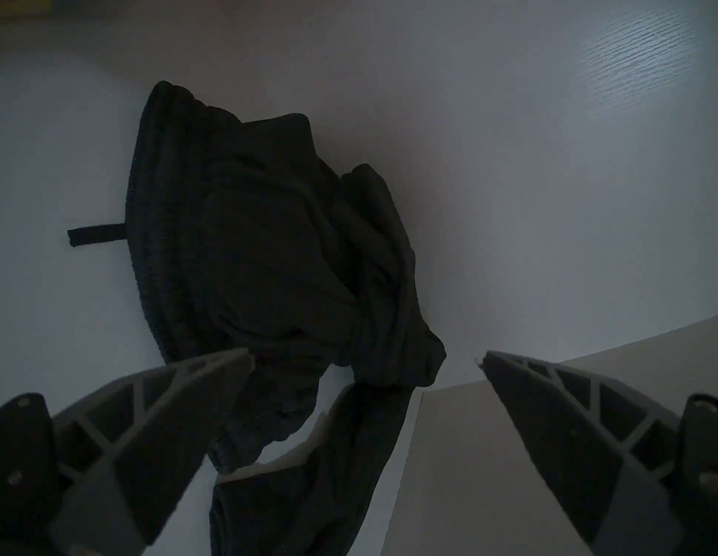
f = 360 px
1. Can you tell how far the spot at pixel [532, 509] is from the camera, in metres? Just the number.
0.291
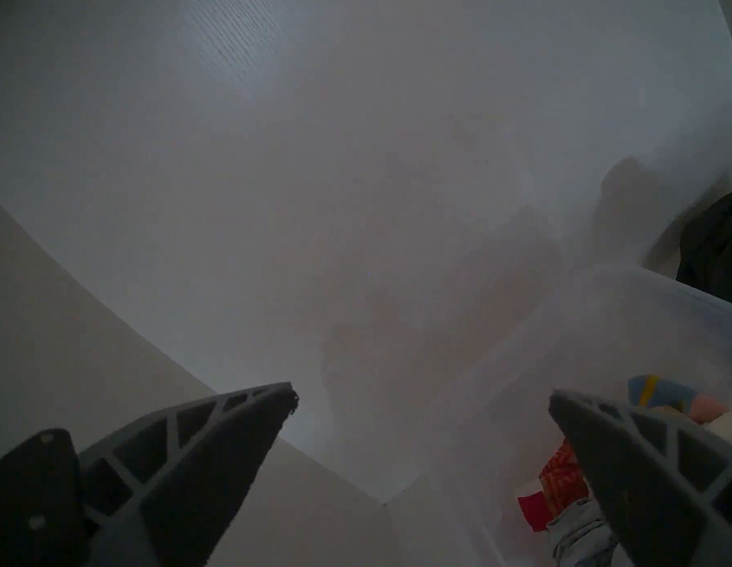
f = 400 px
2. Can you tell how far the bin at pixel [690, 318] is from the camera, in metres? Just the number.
0.499
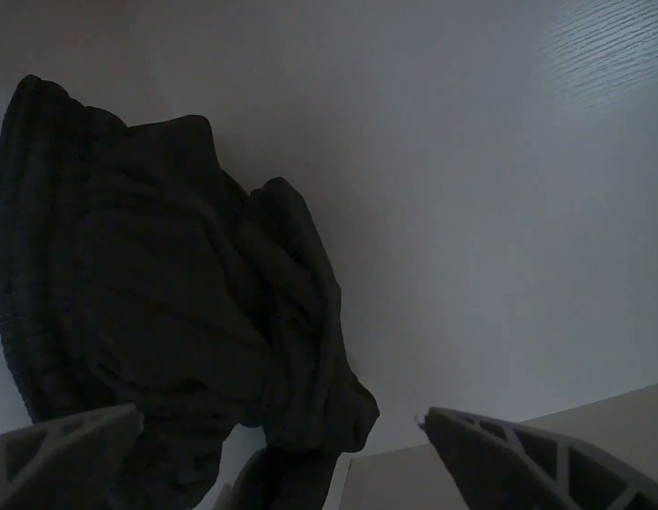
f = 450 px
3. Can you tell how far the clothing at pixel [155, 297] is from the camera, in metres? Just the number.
0.213
